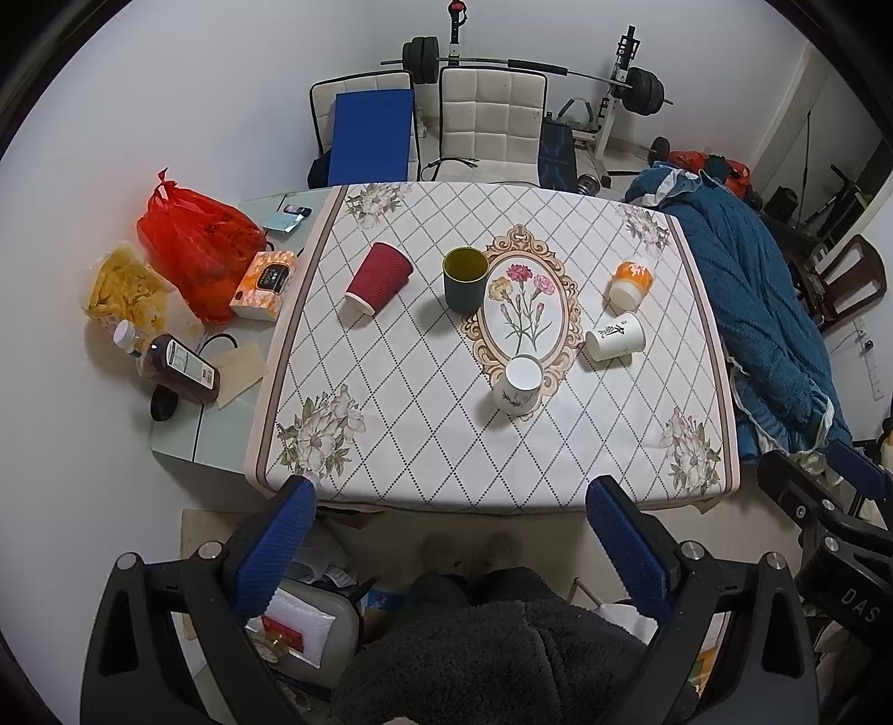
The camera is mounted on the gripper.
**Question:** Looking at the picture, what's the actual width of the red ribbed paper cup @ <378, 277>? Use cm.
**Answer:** around 7.7 cm

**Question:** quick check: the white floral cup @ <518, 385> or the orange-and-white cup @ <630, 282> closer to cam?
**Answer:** the white floral cup

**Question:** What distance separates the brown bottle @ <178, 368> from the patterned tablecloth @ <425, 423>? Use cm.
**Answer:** around 41.8 cm

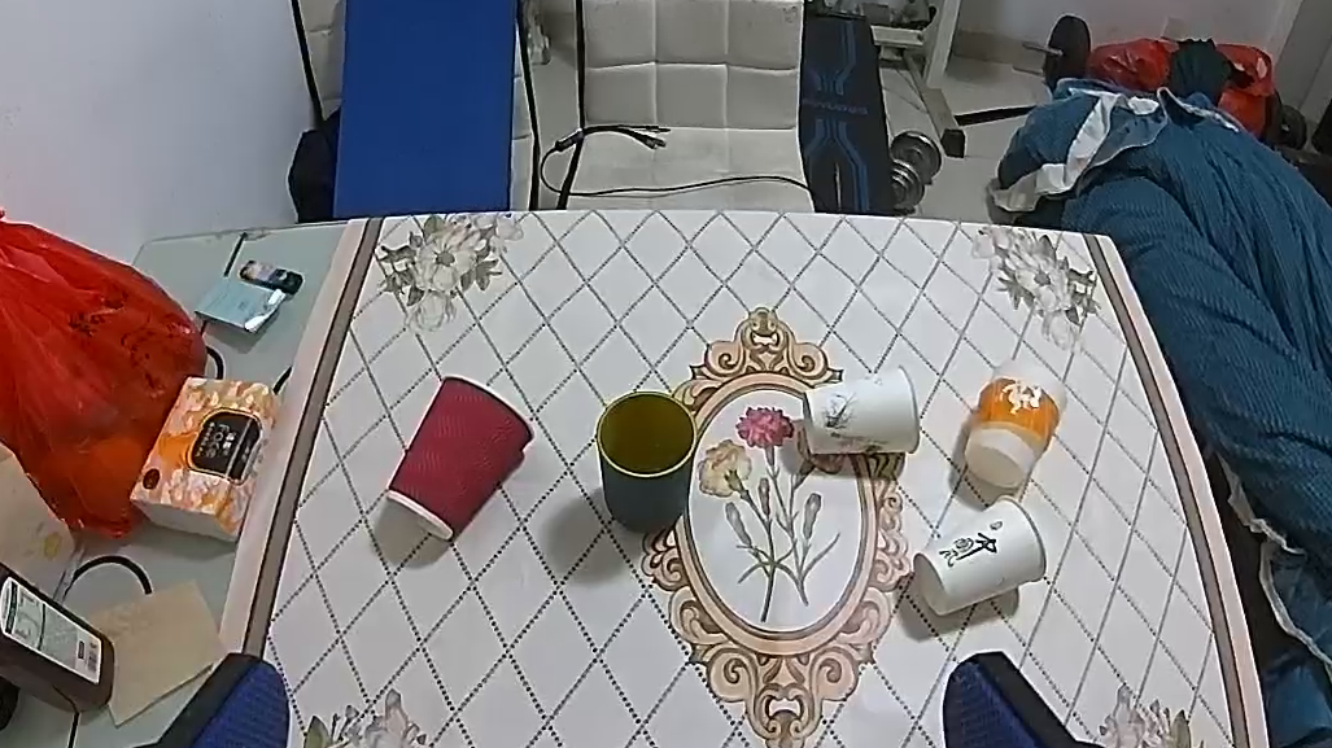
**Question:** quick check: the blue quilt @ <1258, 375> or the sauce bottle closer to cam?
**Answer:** the sauce bottle

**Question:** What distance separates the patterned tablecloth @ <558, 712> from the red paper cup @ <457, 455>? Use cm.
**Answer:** around 20.7 cm

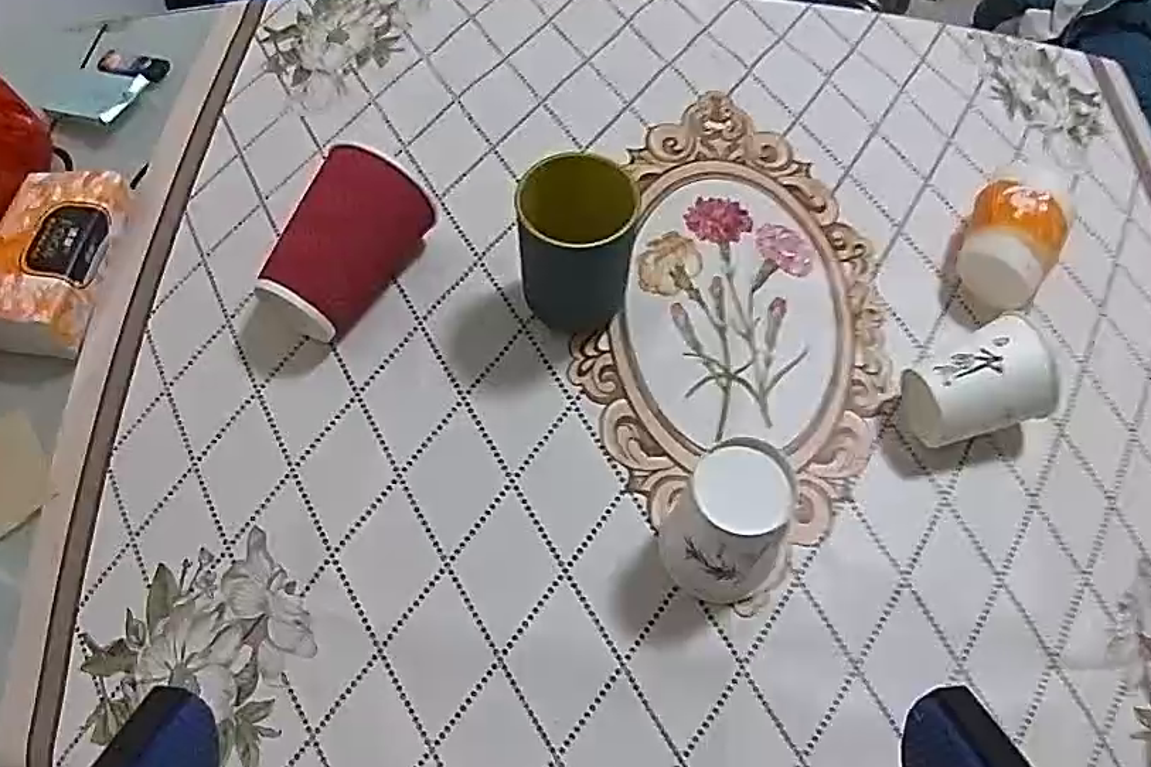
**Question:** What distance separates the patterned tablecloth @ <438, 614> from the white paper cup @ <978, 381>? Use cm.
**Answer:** around 35.0 cm

